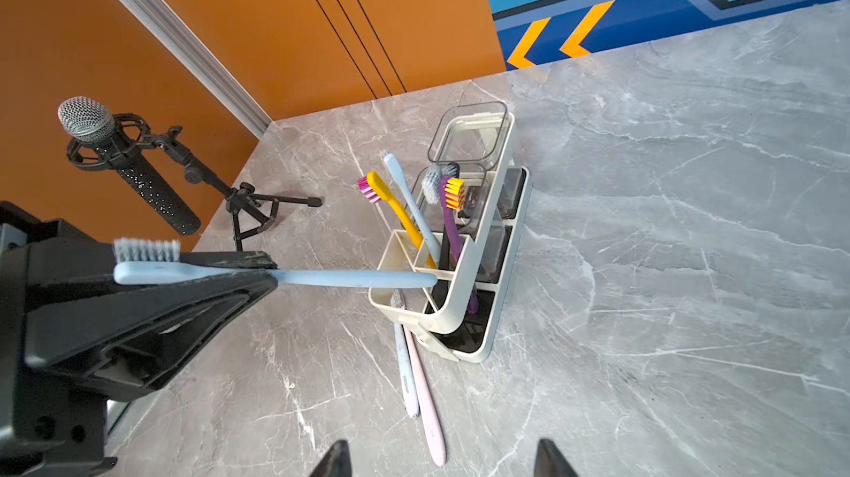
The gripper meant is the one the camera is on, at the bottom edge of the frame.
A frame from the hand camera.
**Question:** where's the grey-headed brush near [433, 179] from the tool tip, lateral vertical and depth
[A] left by 0.8 cm, up by 2.3 cm, forward by 16.8 cm
[B] left by 0.8 cm, down by 2.3 cm, forward by 16.8 cm
**Answer:** A

**Question:** If the gripper moves 40 cm in the direction it points, is it still short of the toothbrush holder near [450, 310], or not?
[A] No
[B] Yes
**Answer:** A

**Question:** Relative to my fingertips, how far to the side is the toothbrush holder near [450, 310]?
**Answer:** Right by 0.4 cm

